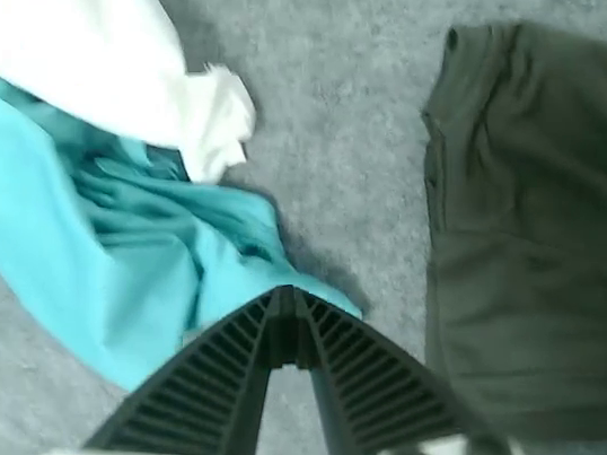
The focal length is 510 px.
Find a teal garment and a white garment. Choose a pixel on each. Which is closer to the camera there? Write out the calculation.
Teal garment: pixel (122, 254), depth: about 23.3 cm
White garment: pixel (68, 23), depth: about 27.6 cm
Compare the depths: 23.3 < 27.6
Closer to the camera: teal garment
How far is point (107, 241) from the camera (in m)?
0.24
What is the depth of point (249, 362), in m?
0.10
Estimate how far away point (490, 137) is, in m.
0.28
